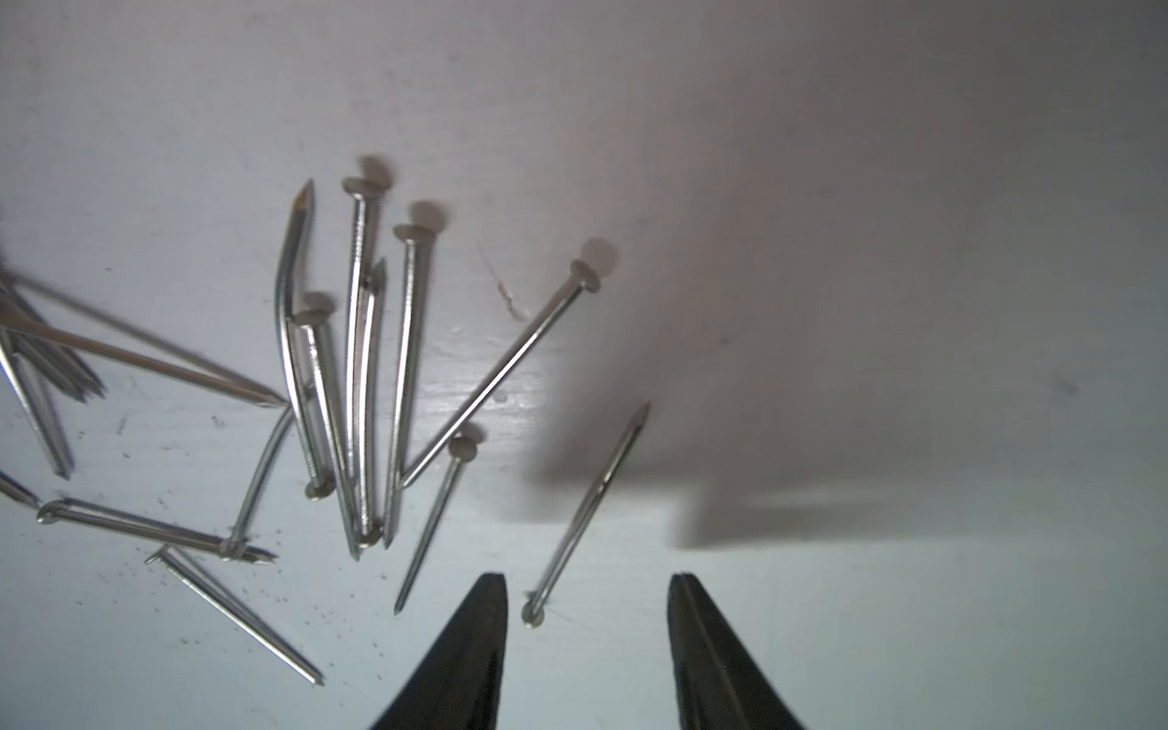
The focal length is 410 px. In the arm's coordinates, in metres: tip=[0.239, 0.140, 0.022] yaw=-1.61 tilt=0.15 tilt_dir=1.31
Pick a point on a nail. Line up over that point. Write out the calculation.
Nail: at (533, 609)
Where the gripper would land: (596, 543)
Offset right in the picture ≈ -0.018 m
Offset up in the picture ≈ -0.028 m
Picture right, in the arm's axes = (cos(yaw), sin(yaw)) = (cos(-1.61), sin(-1.61)) = (-0.039, -0.999)
Picture up, in the arm's axes = (-sin(yaw), cos(yaw)) = (0.999, -0.039)
Move = offset right · picture right + offset up · picture up = -0.018 · (-0.039, -0.999) + (-0.028) · (0.999, -0.039) = (-0.027, 0.019) m
Target = tip + move = (0.239, 0.140) + (-0.027, 0.019) = (0.212, 0.159) m
Distance to move = √((-0.027)² + 0.019²) = 0.033 m
Lined up to begin with (within 0.02 m)? 0.033 ≥ 0.02, so no
